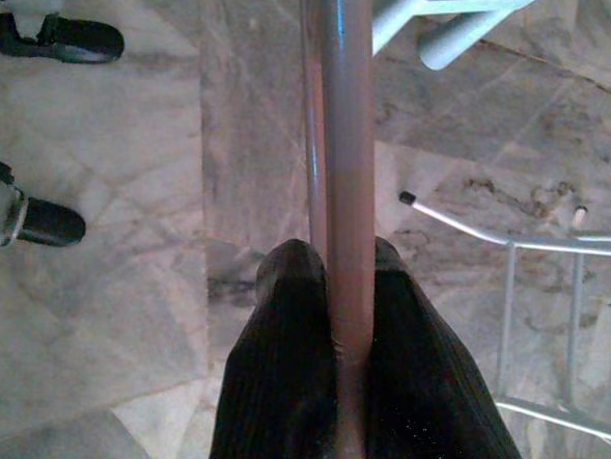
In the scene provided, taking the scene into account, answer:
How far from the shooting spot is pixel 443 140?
971 millimetres

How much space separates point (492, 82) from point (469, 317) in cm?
56.6

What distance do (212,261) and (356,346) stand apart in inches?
29.00

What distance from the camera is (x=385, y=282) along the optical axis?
0.235ft

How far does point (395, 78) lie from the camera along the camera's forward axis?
923 millimetres

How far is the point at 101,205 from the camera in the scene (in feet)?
2.329

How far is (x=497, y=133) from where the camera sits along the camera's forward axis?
1.026 meters

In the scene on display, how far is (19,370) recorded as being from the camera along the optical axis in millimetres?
673

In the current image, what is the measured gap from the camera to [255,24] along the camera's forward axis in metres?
0.801

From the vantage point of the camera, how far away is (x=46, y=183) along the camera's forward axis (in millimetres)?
680

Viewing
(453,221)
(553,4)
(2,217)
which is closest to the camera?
(2,217)

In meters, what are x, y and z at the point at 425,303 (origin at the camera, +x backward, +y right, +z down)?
(-0.070, 0.020, 0.012)

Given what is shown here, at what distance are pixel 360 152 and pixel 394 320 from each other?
0.086 ft

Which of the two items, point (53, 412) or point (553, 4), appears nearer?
point (53, 412)

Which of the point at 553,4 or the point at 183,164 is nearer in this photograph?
the point at 183,164

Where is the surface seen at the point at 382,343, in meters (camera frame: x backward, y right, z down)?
(-0.064, 0.012, 0.017)

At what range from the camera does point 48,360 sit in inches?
27.10

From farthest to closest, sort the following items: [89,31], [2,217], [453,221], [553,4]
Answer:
[553,4]
[453,221]
[89,31]
[2,217]

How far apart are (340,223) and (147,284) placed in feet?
2.430

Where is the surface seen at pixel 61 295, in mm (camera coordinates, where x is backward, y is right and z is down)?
(-691, -405, 110)

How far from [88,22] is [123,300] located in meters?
0.467

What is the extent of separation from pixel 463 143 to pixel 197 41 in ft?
2.063

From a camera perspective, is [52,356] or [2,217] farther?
[52,356]
